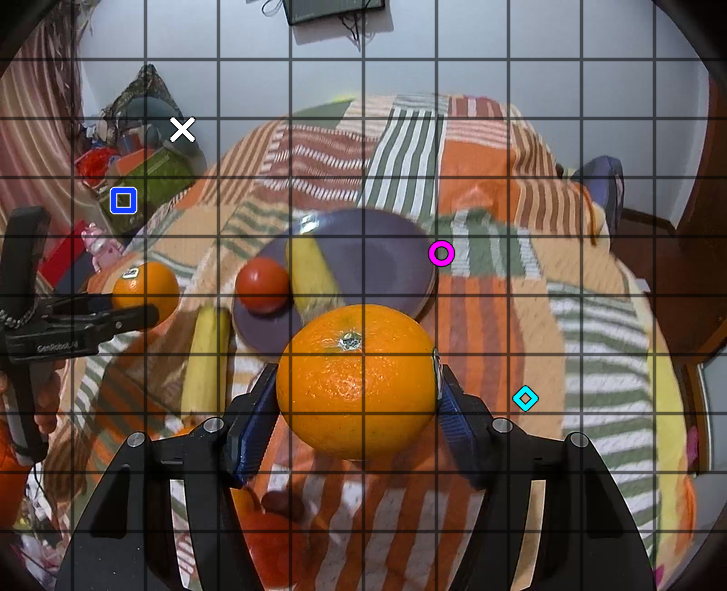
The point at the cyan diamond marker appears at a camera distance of 15.1 cm.
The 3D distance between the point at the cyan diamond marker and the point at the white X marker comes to 168.7 cm.
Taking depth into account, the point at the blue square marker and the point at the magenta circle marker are 155.7 cm apart.
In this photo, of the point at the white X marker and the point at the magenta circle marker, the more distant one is the point at the white X marker.
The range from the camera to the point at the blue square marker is 100.8 cm.
